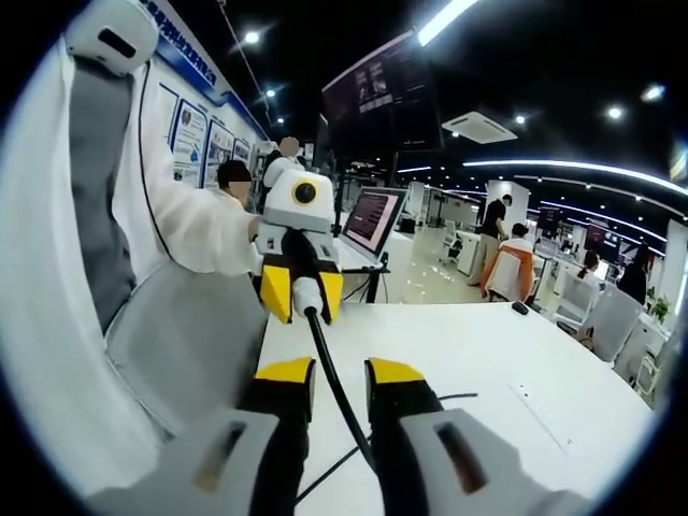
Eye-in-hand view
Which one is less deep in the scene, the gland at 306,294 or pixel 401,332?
I'd say the gland at 306,294.
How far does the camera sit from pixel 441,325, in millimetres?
Pixel 441,325 sits about 663 millimetres away.
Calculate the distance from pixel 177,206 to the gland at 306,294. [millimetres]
It comes to 285 millimetres.
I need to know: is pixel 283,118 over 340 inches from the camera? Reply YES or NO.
NO
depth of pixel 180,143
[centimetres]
142.7 centimetres or so.
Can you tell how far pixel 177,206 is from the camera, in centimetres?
Around 27.7 centimetres.
